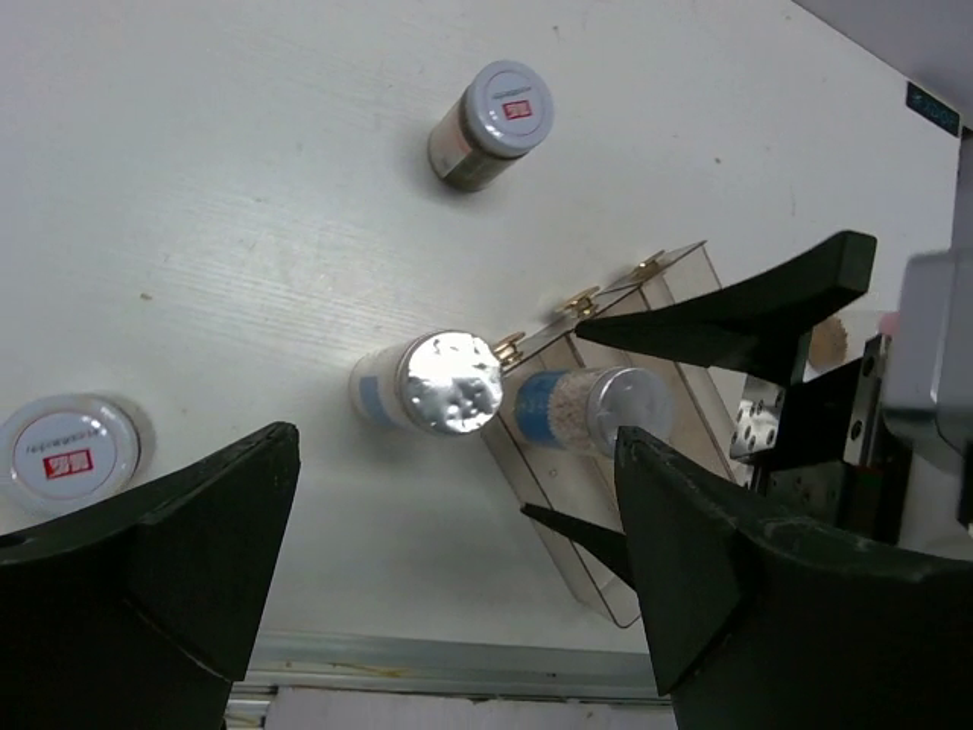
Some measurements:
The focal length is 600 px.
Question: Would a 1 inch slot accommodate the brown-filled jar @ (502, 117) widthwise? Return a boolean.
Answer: False

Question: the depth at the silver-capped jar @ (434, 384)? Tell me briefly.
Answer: 12.4 inches or so.

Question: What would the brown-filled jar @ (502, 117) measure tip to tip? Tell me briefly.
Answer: 4.1 inches or so.

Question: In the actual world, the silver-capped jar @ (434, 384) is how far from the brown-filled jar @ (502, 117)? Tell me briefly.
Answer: ~7.8 inches

